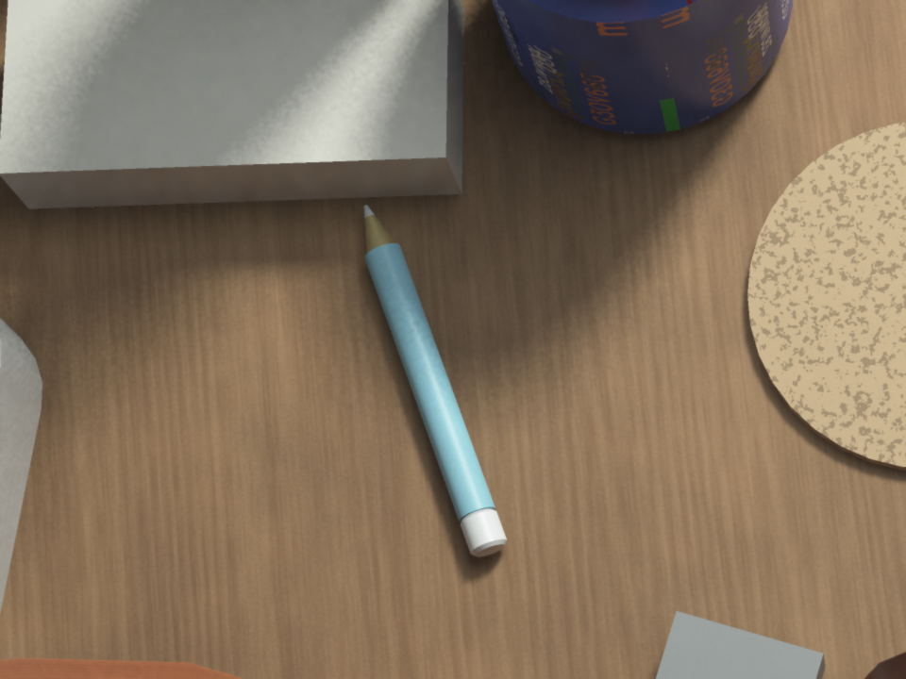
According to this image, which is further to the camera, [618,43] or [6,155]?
[6,155]

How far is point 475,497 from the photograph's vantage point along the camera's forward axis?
2.587 feet

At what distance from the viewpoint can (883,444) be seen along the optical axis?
0.783 meters

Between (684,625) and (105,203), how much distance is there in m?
0.200

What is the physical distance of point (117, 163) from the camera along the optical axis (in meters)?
0.807

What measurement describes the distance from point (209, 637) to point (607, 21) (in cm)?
19.4

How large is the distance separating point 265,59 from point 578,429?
0.419 ft

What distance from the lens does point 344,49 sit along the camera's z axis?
0.807m

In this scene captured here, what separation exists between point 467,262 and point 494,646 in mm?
104

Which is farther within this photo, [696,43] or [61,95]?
[61,95]

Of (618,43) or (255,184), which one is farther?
(255,184)

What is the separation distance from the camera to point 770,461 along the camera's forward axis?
0.790 metres

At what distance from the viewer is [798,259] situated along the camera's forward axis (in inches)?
31.49

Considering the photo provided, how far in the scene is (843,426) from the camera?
78.6cm

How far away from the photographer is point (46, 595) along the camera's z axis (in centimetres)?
80.8

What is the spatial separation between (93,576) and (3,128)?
0.122 meters

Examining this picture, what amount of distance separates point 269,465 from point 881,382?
6.37 inches

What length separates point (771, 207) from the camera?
0.809 meters

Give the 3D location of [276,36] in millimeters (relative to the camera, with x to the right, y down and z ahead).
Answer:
(-47, -80, 811)

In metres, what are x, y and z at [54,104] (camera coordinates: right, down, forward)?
(-0.106, -0.063, 0.814)

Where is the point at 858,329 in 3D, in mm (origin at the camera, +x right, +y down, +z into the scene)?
(105, -3, 792)
